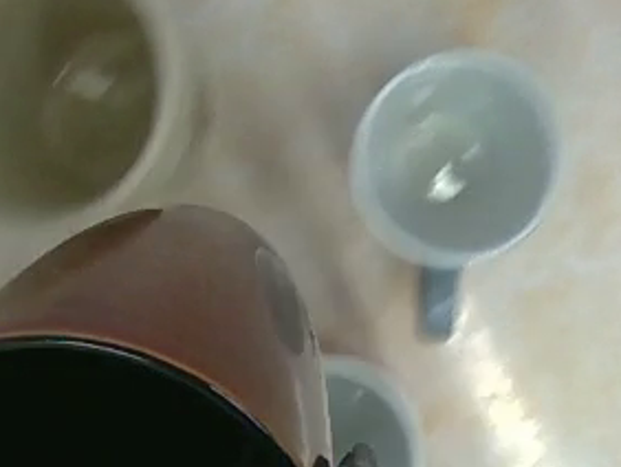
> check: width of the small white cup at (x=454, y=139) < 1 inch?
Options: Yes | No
No
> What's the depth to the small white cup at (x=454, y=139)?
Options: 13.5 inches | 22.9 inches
13.5 inches
